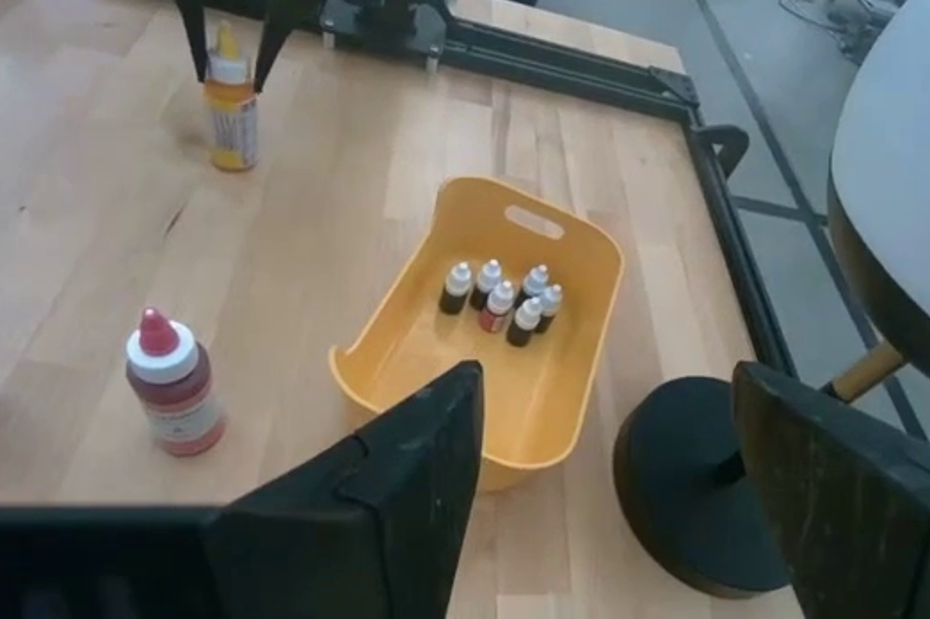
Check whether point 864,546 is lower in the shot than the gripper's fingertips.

yes

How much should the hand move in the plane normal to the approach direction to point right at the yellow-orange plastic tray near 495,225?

47 mm to the left, 50 mm down

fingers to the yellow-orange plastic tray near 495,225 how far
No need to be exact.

roughly 345 mm

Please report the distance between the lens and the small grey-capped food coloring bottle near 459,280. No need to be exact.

roughly 419 mm

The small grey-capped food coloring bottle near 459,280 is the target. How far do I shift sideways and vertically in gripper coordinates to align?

71 mm to the left, 81 mm down

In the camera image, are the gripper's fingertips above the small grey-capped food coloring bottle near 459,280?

no

